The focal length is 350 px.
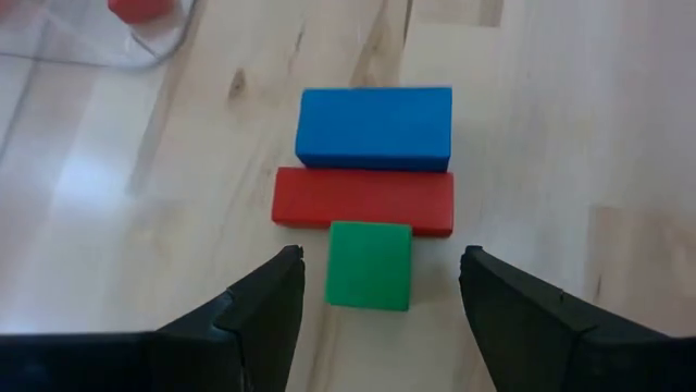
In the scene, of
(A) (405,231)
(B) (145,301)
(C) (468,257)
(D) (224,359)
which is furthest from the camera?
(B) (145,301)

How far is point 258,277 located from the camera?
8.2 cm

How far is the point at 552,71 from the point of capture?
156mm

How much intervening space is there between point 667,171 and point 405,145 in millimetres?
107

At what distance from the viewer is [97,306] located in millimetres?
171

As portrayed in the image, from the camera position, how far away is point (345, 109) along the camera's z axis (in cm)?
13.9

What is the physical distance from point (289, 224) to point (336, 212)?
0.025m

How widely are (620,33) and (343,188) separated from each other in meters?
0.142

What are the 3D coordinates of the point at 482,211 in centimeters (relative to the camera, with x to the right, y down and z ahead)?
(5.5, 0.5, 14.8)

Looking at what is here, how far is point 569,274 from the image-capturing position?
0.448 ft

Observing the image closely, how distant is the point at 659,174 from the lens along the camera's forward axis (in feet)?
0.456

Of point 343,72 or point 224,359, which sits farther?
point 343,72

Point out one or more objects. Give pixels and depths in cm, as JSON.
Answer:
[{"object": "red block", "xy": [362, 200], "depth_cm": 14.1}, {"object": "blue block", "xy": [374, 129], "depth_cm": 13.5}, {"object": "green block", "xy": [369, 265], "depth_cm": 12.3}]

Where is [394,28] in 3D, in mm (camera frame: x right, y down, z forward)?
(22, -86, 176)

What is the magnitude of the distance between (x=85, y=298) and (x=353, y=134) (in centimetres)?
15.7

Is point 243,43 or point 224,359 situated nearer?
point 224,359

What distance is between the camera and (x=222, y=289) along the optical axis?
161 mm

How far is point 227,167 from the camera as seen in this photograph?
0.175 meters
